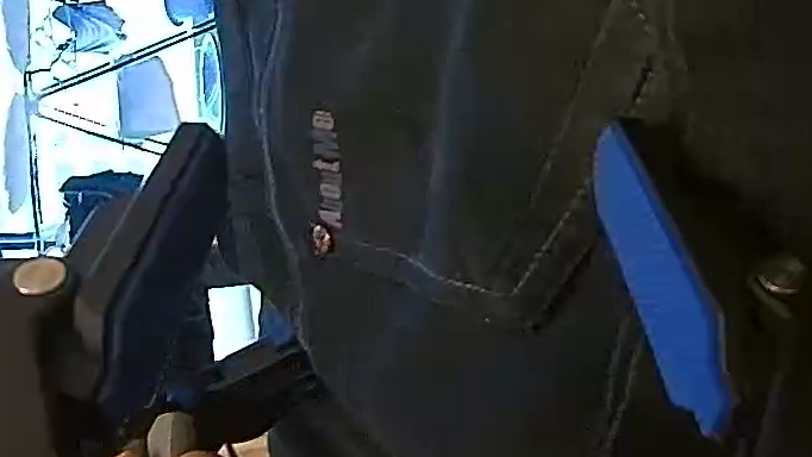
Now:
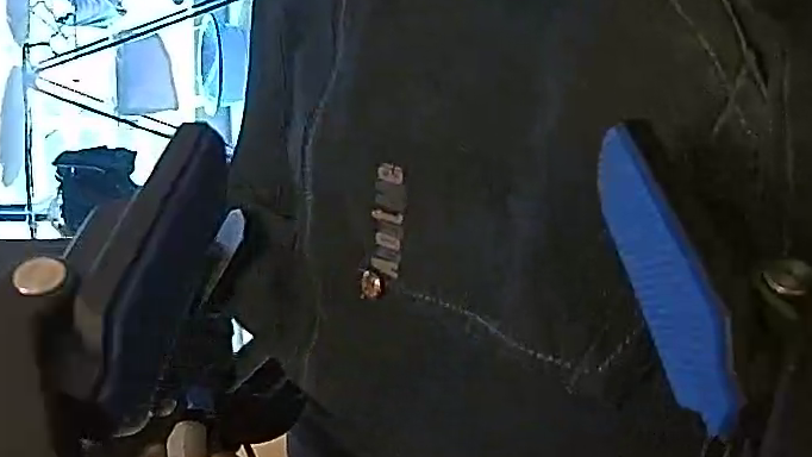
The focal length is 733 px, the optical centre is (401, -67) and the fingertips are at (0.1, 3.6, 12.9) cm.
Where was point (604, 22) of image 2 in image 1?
out of view
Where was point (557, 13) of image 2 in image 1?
out of view
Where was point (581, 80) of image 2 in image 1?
[485, 4]
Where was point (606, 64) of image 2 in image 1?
out of view
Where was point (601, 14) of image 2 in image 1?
out of view
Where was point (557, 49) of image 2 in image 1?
out of view
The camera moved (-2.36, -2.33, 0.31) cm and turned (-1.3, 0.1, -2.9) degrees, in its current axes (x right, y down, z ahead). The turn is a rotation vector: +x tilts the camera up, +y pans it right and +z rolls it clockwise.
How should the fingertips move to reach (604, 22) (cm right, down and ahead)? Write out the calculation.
Same point in image 1: out of view, so can't triangulate
Depth: about 16.7 cm
Right of the camera: about 4.8 cm
Down from the camera: about 2.1 cm
Offset = (right, down, depth) - fingertips = (4.8, 2.1, 16.7) - (0.1, 3.6, 12.9) = (4.7, -1.5, 3.8) cm
If I closed now, would that point be between the fingertips? no
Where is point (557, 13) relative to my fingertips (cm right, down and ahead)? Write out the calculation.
Same point in image 1: out of view, so can't triangulate
Depth: about 17.9 cm
Right of the camera = (x - centre x) * depth / focal length = (557 - 401) * 17.9 / 733 = 3.8 cm
Down from the camera = (y - centre y) * depth / focal length = (13 - (-67)) * 17.9 / 733 = 2.0 cm
Offset = (right, down, depth) - fingertips = (3.8, 2.0, 17.9) - (0.1, 3.6, 12.9) = (3.7, -1.6, 5.0) cm
If I closed now, would that point be between the fingertips? no
